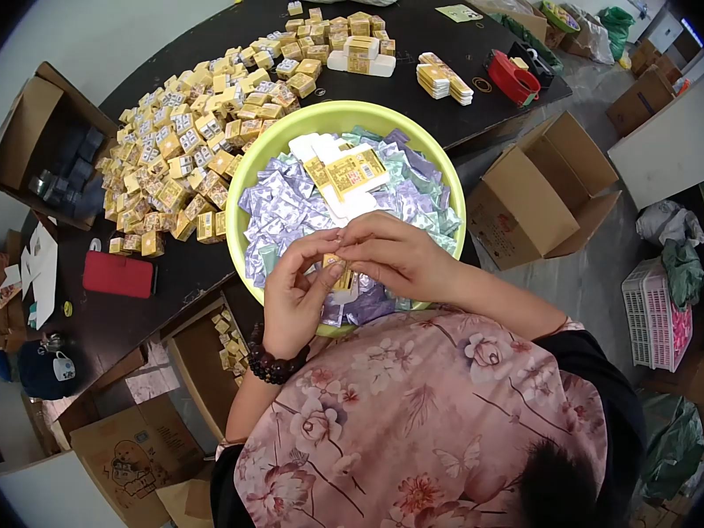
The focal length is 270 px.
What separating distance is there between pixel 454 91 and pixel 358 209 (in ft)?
1.281

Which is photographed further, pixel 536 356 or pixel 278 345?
pixel 278 345

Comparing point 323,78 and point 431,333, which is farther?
point 323,78

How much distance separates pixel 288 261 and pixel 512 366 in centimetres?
22.7

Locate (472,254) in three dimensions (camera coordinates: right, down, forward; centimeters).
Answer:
(26.8, -2.2, 56.0)

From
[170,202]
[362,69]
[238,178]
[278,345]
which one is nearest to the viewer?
[278,345]

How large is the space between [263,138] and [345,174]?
13.6cm

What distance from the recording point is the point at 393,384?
0.719ft

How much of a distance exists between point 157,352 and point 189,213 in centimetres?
109.2

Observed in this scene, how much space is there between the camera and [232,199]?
0.366 metres

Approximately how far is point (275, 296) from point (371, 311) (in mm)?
164

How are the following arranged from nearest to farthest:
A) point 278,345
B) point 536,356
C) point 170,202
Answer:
point 536,356
point 278,345
point 170,202

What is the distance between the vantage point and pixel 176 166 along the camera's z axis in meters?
0.433

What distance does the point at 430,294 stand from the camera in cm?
24.9

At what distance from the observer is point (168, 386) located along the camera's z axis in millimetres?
1063

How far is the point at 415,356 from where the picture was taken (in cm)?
23.2

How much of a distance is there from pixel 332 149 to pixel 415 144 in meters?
0.133

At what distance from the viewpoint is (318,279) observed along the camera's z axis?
272 mm

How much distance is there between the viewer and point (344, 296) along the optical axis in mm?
360

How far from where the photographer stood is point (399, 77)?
0.522 meters

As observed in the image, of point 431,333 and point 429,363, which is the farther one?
point 431,333

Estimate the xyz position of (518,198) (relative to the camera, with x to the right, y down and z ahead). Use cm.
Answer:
(52.1, -20.8, 71.4)

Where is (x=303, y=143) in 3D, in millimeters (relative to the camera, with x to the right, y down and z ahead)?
(-75, -187, 385)
